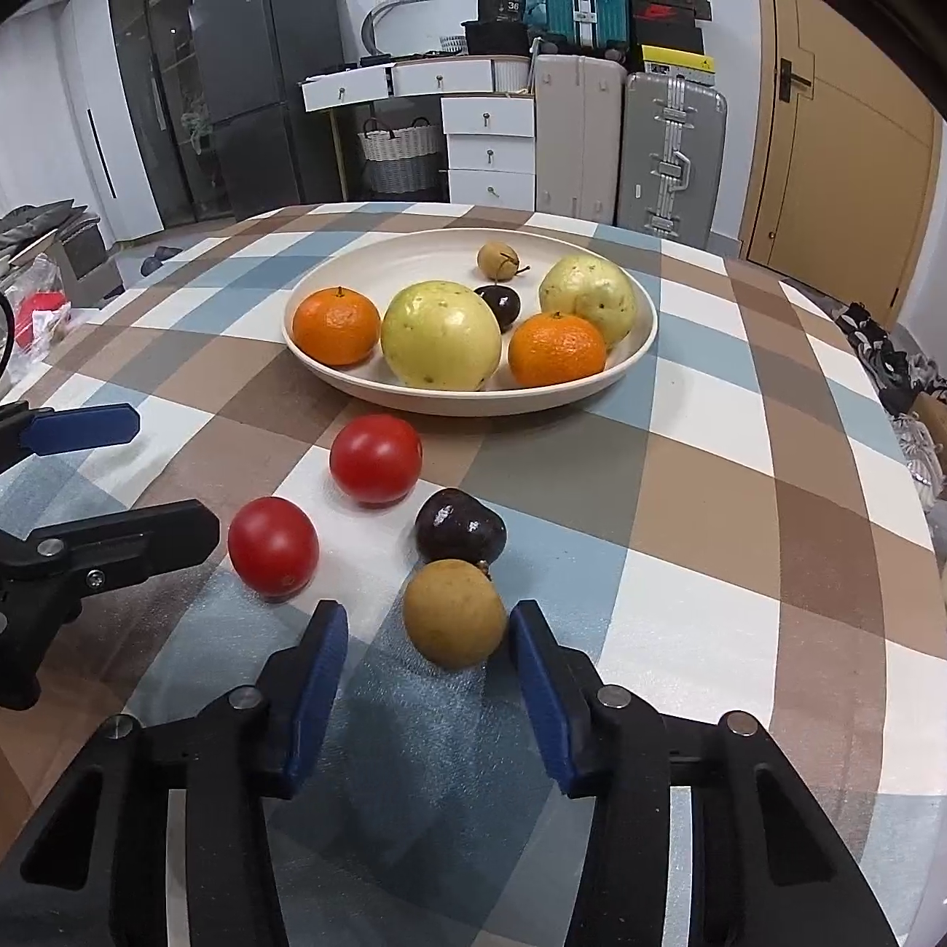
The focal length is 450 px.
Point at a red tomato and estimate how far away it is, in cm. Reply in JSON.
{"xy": [273, 547], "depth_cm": 13.5}
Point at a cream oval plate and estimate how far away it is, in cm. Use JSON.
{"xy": [382, 267], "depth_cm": 28.8}
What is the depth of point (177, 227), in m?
2.308
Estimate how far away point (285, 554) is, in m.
0.136
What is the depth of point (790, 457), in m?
0.178
